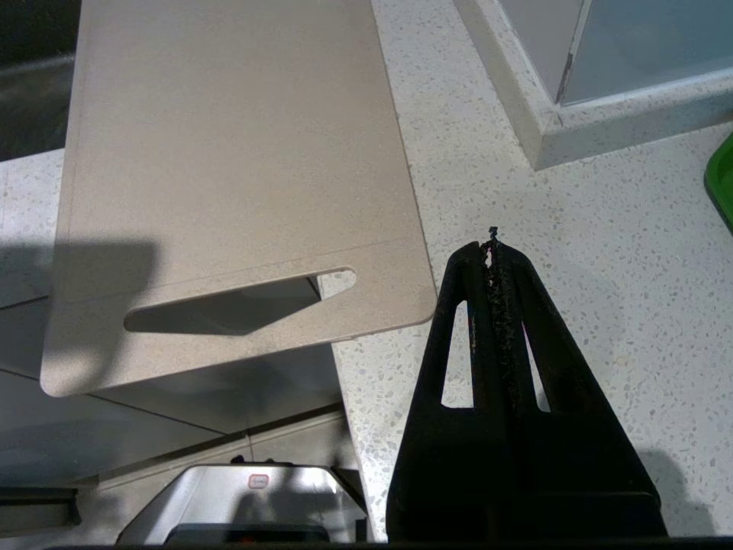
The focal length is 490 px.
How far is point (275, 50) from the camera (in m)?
0.41
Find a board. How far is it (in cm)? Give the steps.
Pixel: (233, 176)
Edges: (60, 201), (399, 132)
Size in pixels = sqrt((399 - 60)^2 + (201 - 132)^2) = 346 px
Actual size ≈ 24.1 cm
Depth = focal length * actual size / size in pixels = 490 * 24.1 / 346 = 34.1 cm
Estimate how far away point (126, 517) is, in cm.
108.0
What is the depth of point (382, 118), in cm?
37.2
